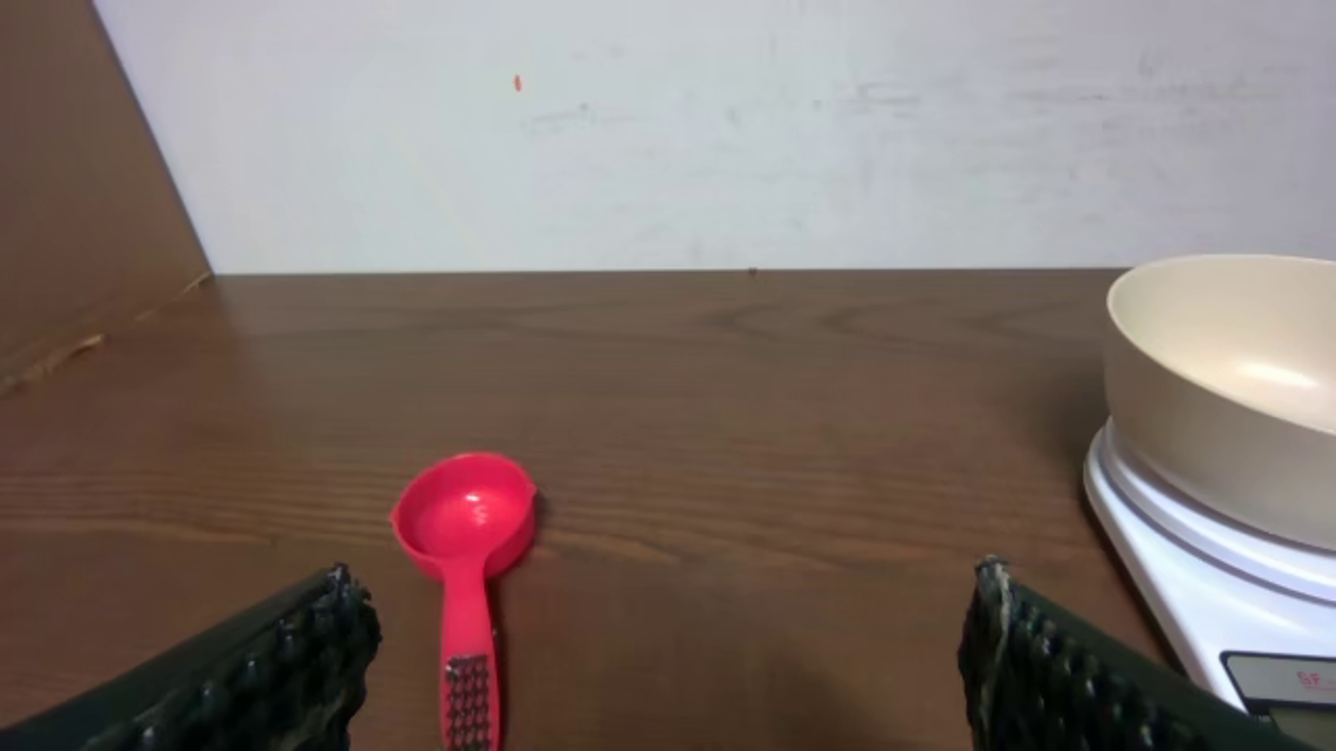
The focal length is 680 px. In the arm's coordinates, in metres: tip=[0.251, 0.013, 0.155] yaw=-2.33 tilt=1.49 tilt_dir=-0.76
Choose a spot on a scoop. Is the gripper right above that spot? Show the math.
Scoop: pixel (462, 518)
Where the gripper would land: below the image
Offset right in the image: about -0.115 m
Offset up in the image: about 0.192 m
Image right, in the arm's axes = (cos(yaw), sin(yaw)) = (cos(-2.33), sin(-2.33)) = (-0.688, -0.725)
Image up, in the arm's axes = (-sin(yaw), cos(yaw)) = (0.725, -0.688)
Move = offset right * image right + offset up * image up = -0.115 * (-0.688, -0.725) + 0.192 * (0.725, -0.688) = (0.218, -0.049) m
Target = tip + move = (0.251, 0.013) + (0.218, -0.049) = (0.469, -0.036) m
Length of the move = sqrt(0.218^2 + (-0.049)^2) = 0.223 m
Lined up (within 0.02 m)? 0.223 >= 0.02, so no
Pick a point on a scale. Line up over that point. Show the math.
Scale: pixel (1236, 585)
Where the gripper would land: below the image
Offset right in the image: about 0.215 m
Offset up in the image: about 0.121 m
Image right, in the arm's axes = (cos(yaw), sin(yaw)) = (cos(-2.33), sin(-2.33)) = (-0.688, -0.725)
Image up, in the arm's axes = (-sin(yaw), cos(yaw)) = (0.725, -0.688)
Move = offset right * image right + offset up * image up = 0.215 * (-0.688, -0.725) + 0.121 * (0.725, -0.688) = (-0.060, -0.239) m
Target = tip + move = (0.251, 0.013) + (-0.060, -0.239) = (0.191, -0.226) m
Length of the move = sqrt((-0.060)^2 + (-0.239)^2) = 0.246 m
Lined up already (within 0.02 m)? 0.246 >= 0.02, so no
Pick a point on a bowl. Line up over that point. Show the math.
Bowl: pixel (1222, 320)
Where the gripper would land: below the image
Offset right in the image: about 0.275 m
Offset up in the image: about 0.243 m
Image right, in the arm's axes = (cos(yaw), sin(yaw)) = (cos(-2.33), sin(-2.33)) = (-0.688, -0.725)
Image up, in the arm's axes = (-sin(yaw), cos(yaw)) = (0.725, -0.688)
Move = offset right * image right + offset up * image up = 0.275 * (-0.688, -0.725) + 0.243 * (0.725, -0.688) = (-0.013, -0.367) m
Target = tip + move = (0.251, 0.013) + (-0.013, -0.367) = (0.238, -0.354) m
Length of the move = sqrt((-0.013)^2 + (-0.367)^2) = 0.367 m
Lined up already (within 0.02 m)? 0.367 >= 0.02, so no
